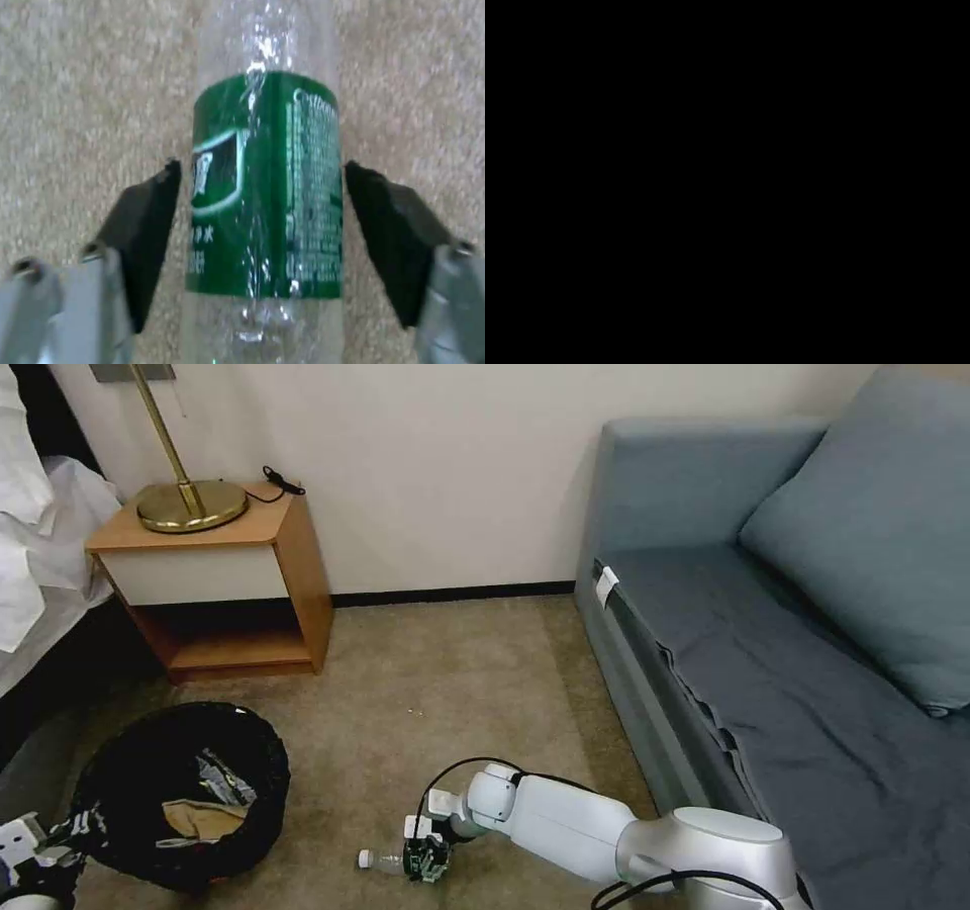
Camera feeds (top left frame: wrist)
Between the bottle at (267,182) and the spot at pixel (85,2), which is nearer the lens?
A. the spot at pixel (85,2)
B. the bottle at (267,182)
B. the bottle at (267,182)
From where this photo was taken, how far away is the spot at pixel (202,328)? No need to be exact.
4 inches
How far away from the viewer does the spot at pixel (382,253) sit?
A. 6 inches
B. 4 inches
B. 4 inches
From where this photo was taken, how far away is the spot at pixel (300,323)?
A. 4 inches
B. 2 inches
A. 4 inches
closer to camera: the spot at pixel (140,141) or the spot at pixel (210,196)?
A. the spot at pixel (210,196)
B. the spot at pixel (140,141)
A. the spot at pixel (210,196)
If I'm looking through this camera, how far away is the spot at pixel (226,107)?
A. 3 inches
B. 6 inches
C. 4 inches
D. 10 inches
C. 4 inches
